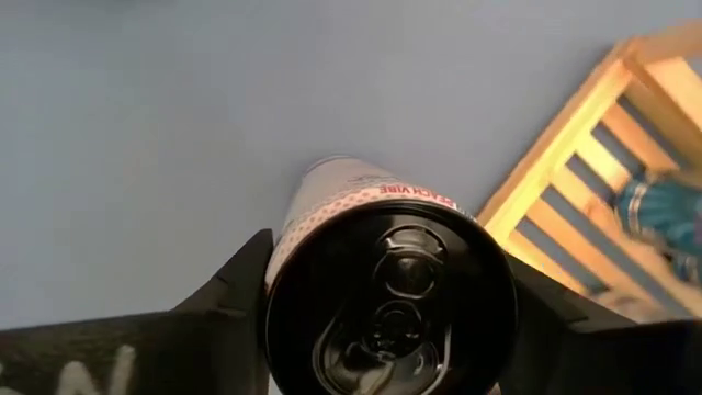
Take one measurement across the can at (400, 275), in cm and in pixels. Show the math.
Actual size ~ 5.2 cm
Edge pixels: (265, 275), (510, 275)
Apparent size = 510 - 265 = 245 px
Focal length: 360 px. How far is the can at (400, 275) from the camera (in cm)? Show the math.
Depth = focal length * actual size / apparent size = 360 * 5.2 / 245 = 7.6 cm
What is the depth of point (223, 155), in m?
0.231
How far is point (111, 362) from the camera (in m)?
0.034
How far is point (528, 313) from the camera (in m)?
0.075
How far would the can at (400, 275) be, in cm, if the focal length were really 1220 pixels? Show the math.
Depth = focal length * actual size / apparent size = 1220 * 5.2 / 245 = 25.9 cm
